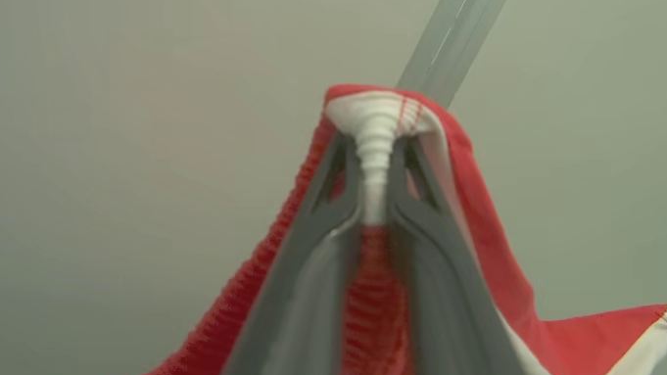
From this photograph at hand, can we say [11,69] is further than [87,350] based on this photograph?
No

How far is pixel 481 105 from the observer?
542mm

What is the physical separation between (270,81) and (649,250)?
2.157 ft

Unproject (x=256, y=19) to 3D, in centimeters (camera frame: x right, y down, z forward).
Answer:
(-6.7, -14.7, 40.3)

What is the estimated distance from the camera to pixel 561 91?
565mm

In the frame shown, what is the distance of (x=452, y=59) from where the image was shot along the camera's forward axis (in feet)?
1.645

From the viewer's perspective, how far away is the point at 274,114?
454mm

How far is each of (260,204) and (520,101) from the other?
12.91 inches

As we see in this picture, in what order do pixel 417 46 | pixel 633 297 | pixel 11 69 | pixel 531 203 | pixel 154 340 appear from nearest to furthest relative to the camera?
pixel 11 69 < pixel 417 46 < pixel 154 340 < pixel 531 203 < pixel 633 297

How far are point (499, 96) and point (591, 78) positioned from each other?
133 millimetres

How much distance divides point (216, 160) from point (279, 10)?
15.1cm

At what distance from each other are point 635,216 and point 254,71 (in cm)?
60.2

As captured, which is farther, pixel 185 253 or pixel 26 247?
pixel 185 253

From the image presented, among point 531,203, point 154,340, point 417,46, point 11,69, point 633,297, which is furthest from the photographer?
point 633,297

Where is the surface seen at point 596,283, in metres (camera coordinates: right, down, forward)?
(0.407, 0.148, 0.740)

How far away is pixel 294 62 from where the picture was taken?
0.435m

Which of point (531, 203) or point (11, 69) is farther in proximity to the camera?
point (531, 203)

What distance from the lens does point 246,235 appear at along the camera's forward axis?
50.8cm

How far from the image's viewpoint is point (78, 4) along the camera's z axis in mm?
351

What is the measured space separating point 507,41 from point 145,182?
404 millimetres

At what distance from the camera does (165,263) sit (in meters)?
0.489

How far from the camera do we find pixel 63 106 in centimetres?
38.4

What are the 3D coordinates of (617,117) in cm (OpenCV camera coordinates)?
(37.6, -9.0, 60.2)
